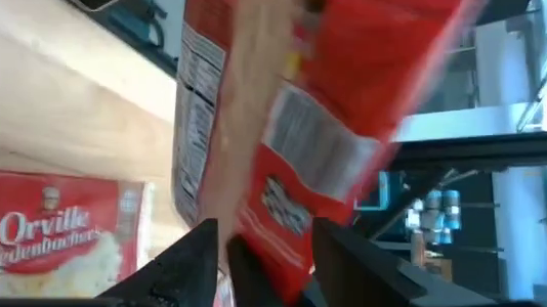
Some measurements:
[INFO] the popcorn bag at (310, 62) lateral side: Right
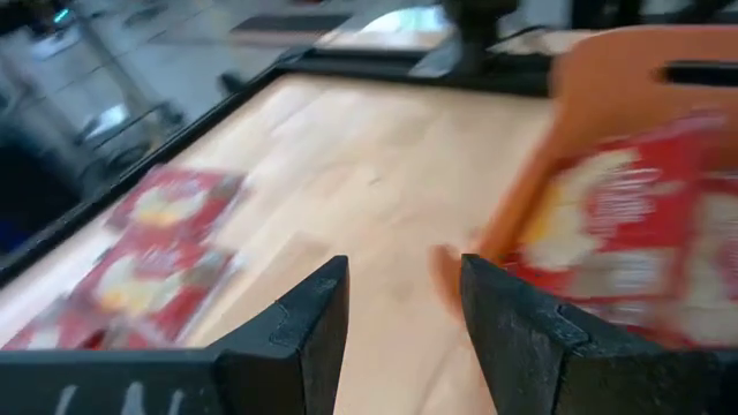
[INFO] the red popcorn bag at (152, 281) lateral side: Left
